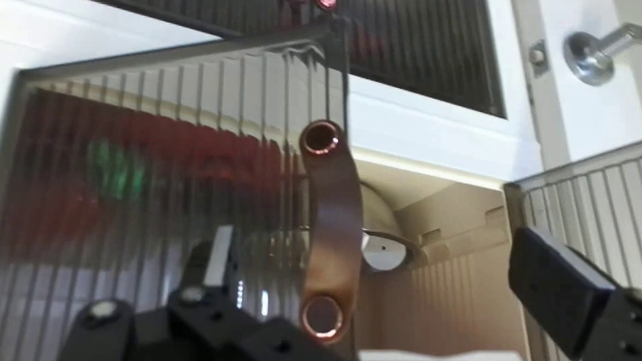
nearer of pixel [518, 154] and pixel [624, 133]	pixel [518, 154]
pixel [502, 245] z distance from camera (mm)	484
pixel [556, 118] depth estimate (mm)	814
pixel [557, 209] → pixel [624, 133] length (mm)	554
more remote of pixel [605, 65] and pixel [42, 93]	pixel [605, 65]
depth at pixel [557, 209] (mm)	403
